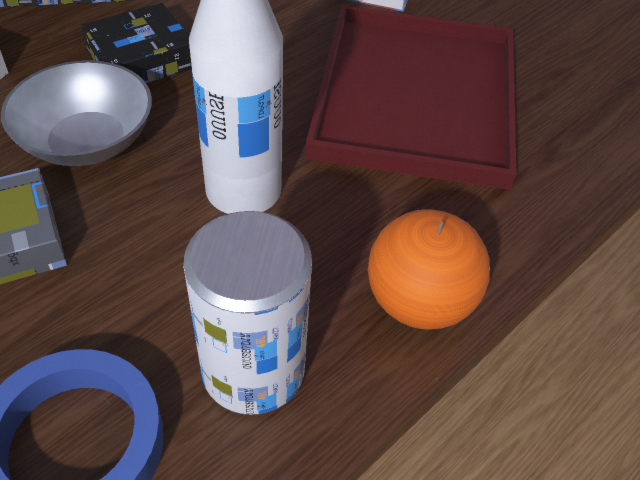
The range from the camera to the box at (140, 42) is 62.1 cm.
The range from the camera to the can at (250, 308) is 34.0 cm.
The range from the camera to the surface at (496, 239) is 53.3 cm.
The range from the camera to the tray at (418, 98) is 63.1 cm.
The range from the camera to the bowl at (77, 112) is 59.3 cm.
The range from the camera to the surface at (65, 83) is 58.9 cm.
